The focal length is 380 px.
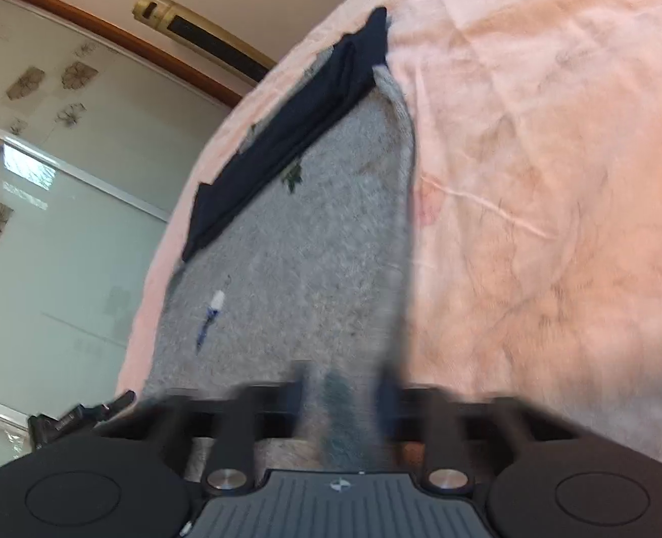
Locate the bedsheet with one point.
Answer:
(572, 145)

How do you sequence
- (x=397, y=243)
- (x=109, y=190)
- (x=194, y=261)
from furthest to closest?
1. (x=109, y=190)
2. (x=194, y=261)
3. (x=397, y=243)

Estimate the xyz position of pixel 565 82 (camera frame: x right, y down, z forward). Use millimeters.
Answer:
(102, -83, 127)

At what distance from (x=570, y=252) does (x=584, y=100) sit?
0.069 metres

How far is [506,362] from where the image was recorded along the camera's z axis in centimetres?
11.1

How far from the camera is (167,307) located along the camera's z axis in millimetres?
508

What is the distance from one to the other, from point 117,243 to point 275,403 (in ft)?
3.775

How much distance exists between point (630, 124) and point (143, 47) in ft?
6.037

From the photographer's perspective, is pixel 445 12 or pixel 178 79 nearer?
pixel 445 12

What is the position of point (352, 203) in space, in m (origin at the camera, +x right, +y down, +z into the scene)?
(0.013, -0.041, 0.231)

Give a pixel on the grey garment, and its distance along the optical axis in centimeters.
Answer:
(302, 225), 27.4 centimeters

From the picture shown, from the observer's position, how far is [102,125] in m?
1.152

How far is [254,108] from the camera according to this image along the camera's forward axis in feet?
2.167

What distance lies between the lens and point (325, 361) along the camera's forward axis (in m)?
0.188

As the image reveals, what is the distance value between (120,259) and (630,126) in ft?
3.916

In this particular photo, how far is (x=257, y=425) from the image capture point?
0.077 m

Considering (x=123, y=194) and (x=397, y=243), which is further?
(x=123, y=194)

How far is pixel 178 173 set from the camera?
130.8cm

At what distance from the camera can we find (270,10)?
1.225 meters
